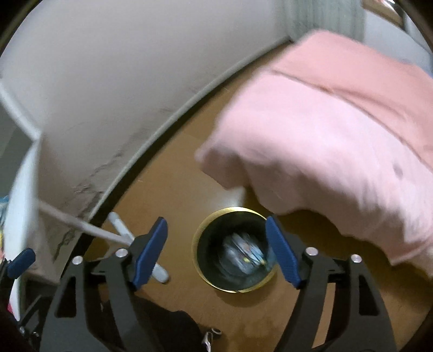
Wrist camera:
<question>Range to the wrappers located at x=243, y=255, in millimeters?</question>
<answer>The depth is 564 mm.</answer>
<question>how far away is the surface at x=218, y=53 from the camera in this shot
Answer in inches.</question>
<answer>Depth: 36.7 in.</answer>
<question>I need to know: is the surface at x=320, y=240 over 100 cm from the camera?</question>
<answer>Nope.</answer>
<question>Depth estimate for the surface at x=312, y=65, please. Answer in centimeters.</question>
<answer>49.3 cm or so.</answer>
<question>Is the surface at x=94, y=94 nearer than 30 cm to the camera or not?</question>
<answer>Nope.</answer>
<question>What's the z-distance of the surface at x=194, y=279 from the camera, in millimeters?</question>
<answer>It's about 587 mm away.</answer>
